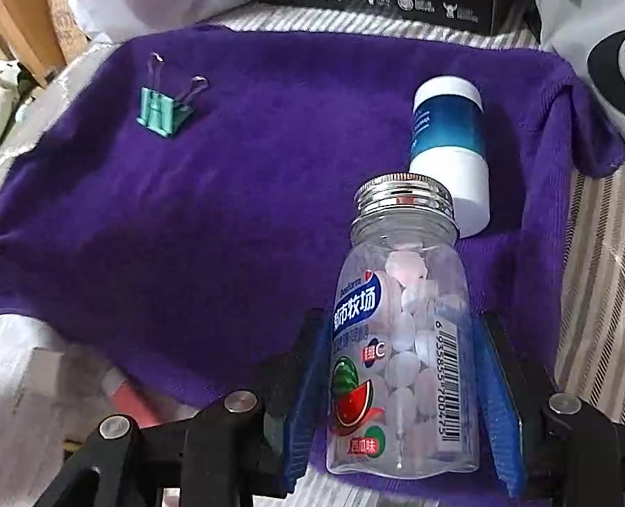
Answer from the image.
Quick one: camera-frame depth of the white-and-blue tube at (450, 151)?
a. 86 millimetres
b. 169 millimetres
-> b
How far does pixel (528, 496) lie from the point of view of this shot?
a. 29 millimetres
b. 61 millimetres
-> b
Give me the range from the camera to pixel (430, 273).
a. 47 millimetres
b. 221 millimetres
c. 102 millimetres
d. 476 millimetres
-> c
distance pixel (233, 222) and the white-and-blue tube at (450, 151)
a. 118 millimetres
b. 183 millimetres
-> a
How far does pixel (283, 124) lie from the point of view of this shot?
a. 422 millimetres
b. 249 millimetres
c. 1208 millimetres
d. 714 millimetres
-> b
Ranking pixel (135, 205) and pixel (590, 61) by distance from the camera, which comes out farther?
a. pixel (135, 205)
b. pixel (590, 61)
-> a
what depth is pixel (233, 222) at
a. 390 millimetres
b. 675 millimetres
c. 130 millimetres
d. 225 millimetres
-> d
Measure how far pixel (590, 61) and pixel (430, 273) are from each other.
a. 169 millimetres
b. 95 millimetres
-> a
